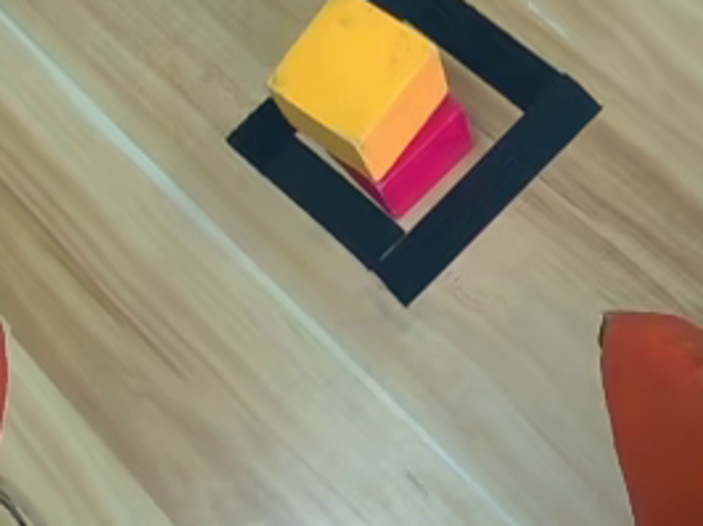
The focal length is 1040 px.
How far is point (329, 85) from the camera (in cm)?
32.5
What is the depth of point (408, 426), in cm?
37.3
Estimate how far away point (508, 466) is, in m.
0.360
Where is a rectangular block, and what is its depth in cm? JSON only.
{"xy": [442, 141], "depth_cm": 36.1}
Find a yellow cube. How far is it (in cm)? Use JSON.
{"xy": [360, 80], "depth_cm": 32.1}
